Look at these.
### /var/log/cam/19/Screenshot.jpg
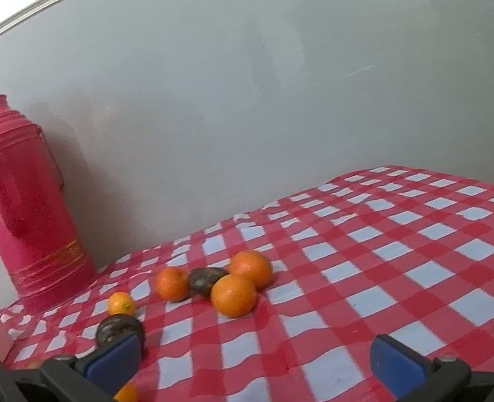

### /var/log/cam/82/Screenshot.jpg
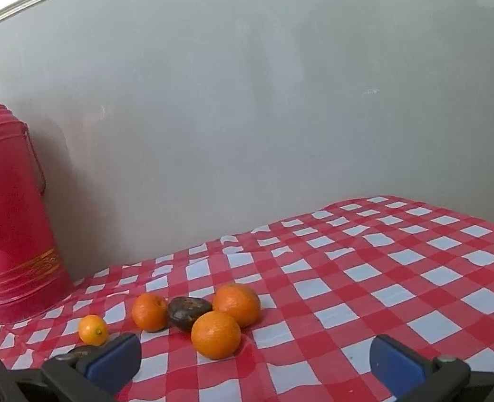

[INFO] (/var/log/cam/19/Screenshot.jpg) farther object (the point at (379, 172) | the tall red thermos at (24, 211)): the point at (379, 172)
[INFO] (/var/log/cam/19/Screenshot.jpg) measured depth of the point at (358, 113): 66 cm
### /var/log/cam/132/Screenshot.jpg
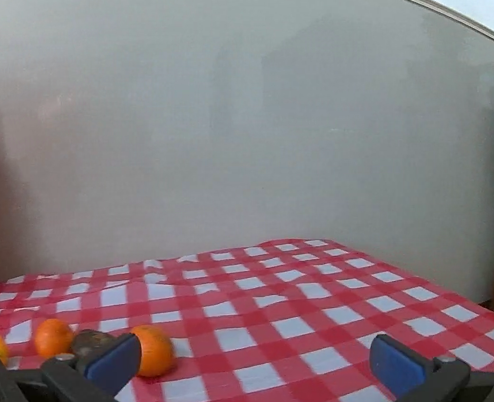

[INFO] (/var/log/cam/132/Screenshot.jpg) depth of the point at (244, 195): 60 cm
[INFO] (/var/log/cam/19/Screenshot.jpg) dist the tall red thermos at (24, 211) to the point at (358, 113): 62 cm
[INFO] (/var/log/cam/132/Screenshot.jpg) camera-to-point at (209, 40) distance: 56 cm
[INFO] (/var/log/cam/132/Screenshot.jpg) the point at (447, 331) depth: 28 cm
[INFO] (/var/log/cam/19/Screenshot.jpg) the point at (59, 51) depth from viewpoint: 57 cm
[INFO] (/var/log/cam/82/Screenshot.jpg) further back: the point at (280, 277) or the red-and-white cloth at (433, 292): the point at (280, 277)
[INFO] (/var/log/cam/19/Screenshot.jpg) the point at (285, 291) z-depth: 32 cm
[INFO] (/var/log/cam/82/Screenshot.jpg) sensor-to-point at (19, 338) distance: 37 cm
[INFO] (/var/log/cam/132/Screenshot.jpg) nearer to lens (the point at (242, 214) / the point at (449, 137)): the point at (242, 214)
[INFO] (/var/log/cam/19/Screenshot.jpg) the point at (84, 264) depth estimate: 54 cm
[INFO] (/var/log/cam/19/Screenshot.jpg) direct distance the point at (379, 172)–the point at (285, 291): 40 cm
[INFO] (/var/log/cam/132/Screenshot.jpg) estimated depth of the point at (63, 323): 26 cm
